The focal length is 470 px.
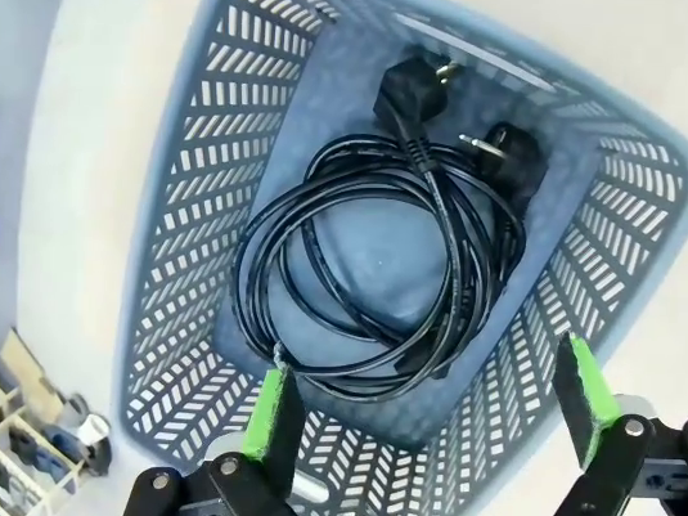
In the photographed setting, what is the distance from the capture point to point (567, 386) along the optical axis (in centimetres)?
12.0

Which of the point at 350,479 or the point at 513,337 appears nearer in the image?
the point at 513,337

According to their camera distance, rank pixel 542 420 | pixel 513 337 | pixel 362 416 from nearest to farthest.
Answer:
pixel 542 420
pixel 513 337
pixel 362 416

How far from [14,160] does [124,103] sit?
176.9 cm

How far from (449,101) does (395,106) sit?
1.88 inches

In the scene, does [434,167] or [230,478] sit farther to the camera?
[434,167]

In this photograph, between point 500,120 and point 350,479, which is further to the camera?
point 350,479

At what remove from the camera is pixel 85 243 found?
404mm

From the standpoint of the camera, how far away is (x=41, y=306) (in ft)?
5.925

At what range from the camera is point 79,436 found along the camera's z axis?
2082 mm

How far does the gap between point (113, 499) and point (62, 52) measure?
2.374m

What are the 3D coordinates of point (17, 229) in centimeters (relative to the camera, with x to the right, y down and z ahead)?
(-145.0, -12.5, 171.4)

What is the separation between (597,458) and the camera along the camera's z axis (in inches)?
3.07

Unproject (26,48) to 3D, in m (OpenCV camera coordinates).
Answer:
(-1.278, -0.834, 1.425)

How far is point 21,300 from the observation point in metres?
1.851

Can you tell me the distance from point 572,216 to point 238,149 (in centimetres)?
21.5

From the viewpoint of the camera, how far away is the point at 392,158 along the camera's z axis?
27.6 cm

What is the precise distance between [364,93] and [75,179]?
1592mm

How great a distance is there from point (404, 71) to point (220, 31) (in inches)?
4.16

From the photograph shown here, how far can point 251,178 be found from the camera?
307 millimetres

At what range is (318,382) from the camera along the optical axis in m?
0.338

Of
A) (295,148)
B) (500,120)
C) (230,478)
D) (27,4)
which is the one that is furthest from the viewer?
(27,4)

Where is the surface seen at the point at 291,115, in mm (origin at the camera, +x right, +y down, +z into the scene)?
(-36, -96, 305)
